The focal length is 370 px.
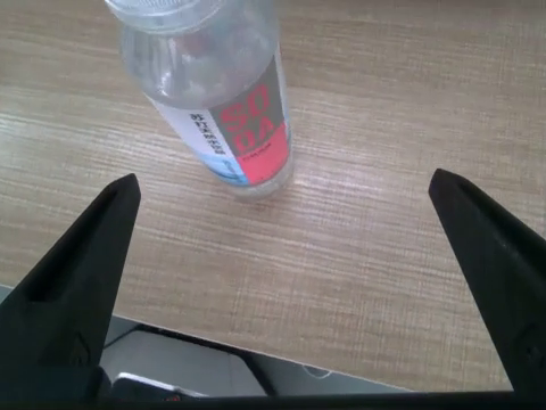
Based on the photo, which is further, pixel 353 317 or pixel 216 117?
pixel 353 317

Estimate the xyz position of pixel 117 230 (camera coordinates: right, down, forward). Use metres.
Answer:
(-0.044, 0.007, 0.103)

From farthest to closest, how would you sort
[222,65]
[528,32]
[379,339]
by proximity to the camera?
[528,32]
[379,339]
[222,65]

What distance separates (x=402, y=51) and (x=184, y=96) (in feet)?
0.74

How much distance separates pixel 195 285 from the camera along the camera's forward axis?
10.09 inches

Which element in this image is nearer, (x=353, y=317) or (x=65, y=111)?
(x=353, y=317)

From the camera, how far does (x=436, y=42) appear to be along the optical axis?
0.29 meters

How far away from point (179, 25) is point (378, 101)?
20.4 cm

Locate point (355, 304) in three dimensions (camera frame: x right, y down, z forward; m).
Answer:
(0.054, 0.066, 0.248)

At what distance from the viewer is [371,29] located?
297mm

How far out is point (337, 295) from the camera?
0.25m

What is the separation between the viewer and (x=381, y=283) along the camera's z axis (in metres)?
0.25

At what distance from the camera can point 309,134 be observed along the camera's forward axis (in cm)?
27.8

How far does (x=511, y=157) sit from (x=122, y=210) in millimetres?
265

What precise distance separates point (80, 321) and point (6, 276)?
0.25 metres

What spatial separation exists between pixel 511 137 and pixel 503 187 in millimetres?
38

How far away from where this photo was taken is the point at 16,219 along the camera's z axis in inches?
10.97

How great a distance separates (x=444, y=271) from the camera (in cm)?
25.0

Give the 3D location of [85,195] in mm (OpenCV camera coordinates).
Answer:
(-144, -7, 279)

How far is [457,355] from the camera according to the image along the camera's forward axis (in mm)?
240

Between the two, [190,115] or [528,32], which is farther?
[528,32]

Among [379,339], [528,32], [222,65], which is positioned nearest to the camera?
[222,65]

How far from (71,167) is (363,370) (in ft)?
0.85
